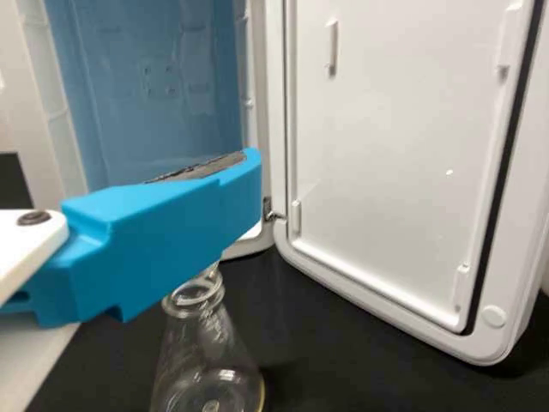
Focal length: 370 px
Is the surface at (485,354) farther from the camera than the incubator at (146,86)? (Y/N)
N
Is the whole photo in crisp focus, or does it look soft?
The photo looks somewhat soft and blurry rather than crisp.
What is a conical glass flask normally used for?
It is normally used for holding, mixing or heating liquids in a laboratory.
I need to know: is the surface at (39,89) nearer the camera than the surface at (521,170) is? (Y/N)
N
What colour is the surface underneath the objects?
The objects are on a black surface.
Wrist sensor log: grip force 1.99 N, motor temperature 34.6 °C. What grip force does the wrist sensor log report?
1.99 N
